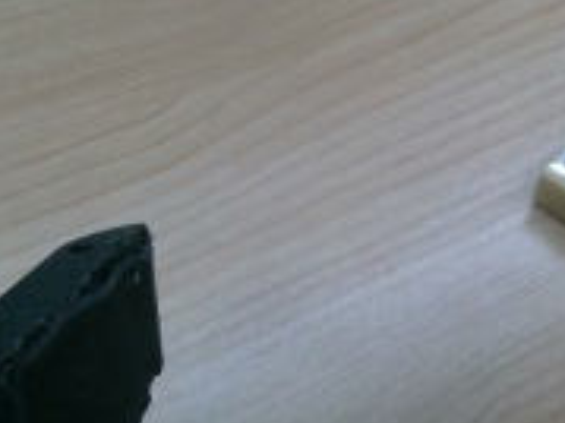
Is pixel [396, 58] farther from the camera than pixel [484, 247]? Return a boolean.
true
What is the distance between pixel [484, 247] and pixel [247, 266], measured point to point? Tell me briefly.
~0.056 m
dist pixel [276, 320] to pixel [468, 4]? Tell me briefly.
0.117 m
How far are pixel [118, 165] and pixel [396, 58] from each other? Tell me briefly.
Roughly 0.082 m.
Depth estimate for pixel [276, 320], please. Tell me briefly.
That's 0.155 m.
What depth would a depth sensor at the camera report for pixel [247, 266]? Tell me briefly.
It's about 0.164 m away.
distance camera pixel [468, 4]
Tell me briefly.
0.205 m or so.
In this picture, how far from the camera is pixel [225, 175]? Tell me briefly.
I'd say 0.179 m.
